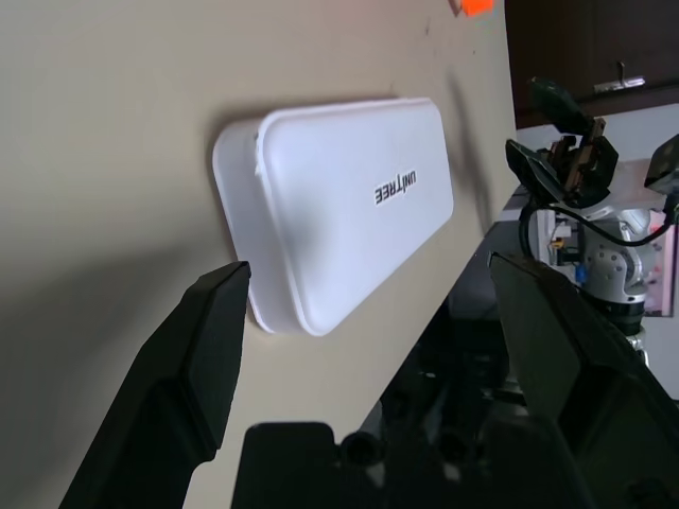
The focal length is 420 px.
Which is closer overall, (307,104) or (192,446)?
(192,446)

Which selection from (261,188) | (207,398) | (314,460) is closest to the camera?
(314,460)

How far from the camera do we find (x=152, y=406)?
7.2 centimetres

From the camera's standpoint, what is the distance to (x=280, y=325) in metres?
0.165

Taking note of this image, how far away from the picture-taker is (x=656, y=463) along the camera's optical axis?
2.49 inches

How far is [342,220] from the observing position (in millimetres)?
182

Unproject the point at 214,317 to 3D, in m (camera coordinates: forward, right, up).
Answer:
(0.093, -0.028, -0.013)

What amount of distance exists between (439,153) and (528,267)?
0.680ft

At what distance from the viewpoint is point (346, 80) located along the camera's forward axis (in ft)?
0.732

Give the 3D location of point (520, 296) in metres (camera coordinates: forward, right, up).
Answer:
(0.102, 0.044, -0.009)

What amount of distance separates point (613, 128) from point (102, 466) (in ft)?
7.834

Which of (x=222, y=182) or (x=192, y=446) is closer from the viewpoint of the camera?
(x=192, y=446)

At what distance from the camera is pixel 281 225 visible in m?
0.149

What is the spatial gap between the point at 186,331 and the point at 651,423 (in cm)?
8.3

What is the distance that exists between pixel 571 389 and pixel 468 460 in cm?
2.9

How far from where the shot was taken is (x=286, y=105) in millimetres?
181

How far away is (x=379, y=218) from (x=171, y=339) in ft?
0.474

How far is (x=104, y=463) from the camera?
2.40 inches

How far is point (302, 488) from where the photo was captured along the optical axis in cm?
5.7

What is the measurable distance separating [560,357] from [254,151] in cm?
10.9

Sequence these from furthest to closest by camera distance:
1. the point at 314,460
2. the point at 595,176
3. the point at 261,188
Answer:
the point at 595,176, the point at 261,188, the point at 314,460

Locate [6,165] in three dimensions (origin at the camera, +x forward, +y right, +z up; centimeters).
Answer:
(9.4, -7.5, 2.1)

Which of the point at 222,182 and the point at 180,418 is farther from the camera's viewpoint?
the point at 222,182
